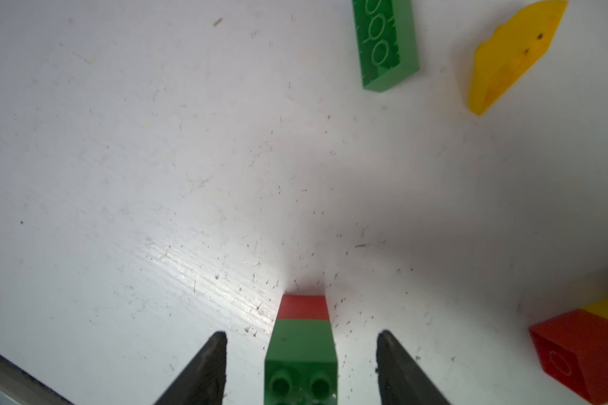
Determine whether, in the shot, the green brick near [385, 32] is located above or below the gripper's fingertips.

The green brick near [385, 32] appears above the gripper's fingertips in the shot.

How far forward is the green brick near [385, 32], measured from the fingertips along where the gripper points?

Approximately 12.2 centimeters.

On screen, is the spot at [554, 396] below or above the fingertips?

The spot at [554, 396] appears below the fingertips in the shot.

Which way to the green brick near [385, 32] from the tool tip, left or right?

The answer is right.

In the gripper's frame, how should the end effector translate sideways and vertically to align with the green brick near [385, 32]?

You'd move 5.1 centimeters right and 11.0 centimeters up.

